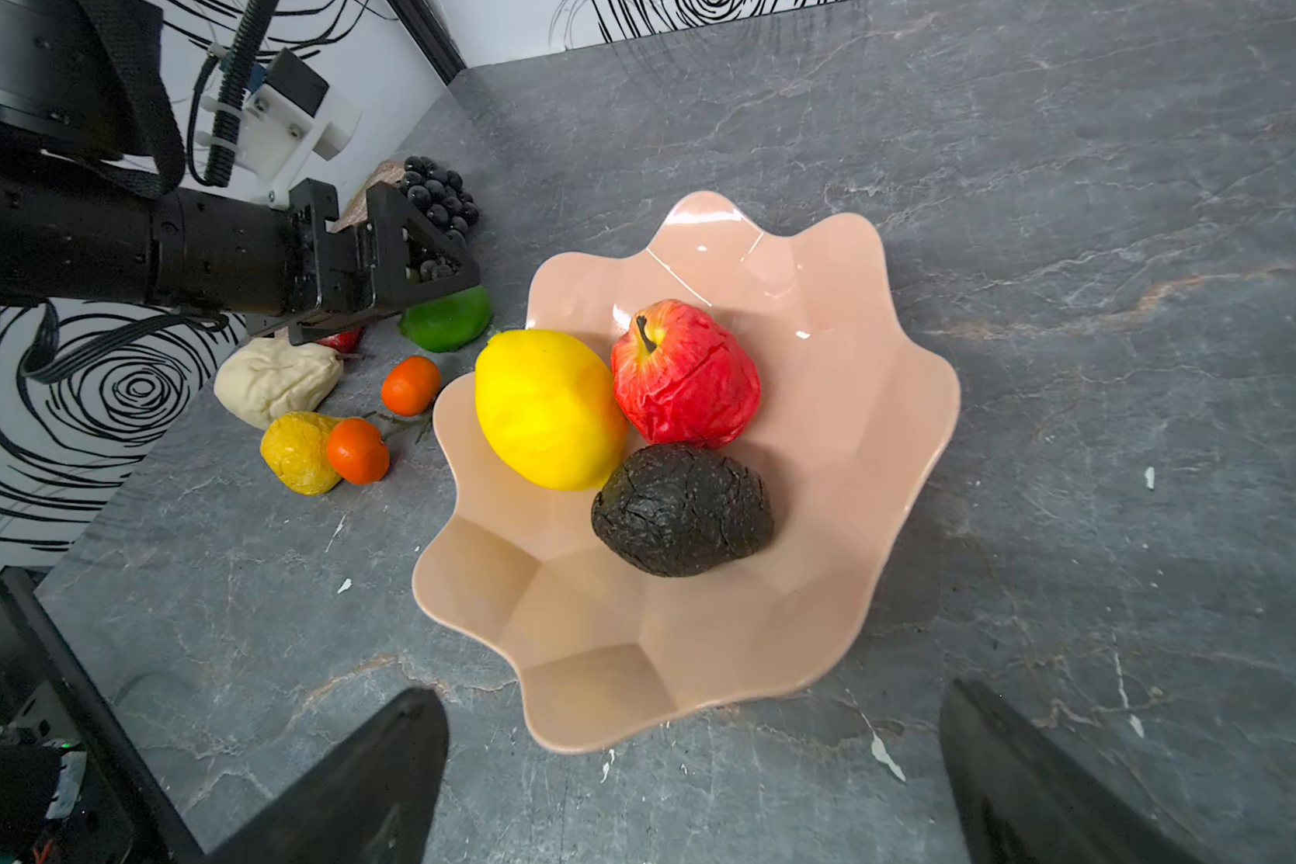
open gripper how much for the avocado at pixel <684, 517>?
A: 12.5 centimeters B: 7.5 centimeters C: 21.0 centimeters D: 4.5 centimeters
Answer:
B
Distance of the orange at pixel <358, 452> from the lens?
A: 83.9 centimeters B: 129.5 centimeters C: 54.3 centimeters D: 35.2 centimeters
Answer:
D
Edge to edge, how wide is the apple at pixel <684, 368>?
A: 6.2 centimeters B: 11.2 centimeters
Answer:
A
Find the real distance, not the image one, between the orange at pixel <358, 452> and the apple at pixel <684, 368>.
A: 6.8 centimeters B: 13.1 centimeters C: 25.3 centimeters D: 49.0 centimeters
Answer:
C
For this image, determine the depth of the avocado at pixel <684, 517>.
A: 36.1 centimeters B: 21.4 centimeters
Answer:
B
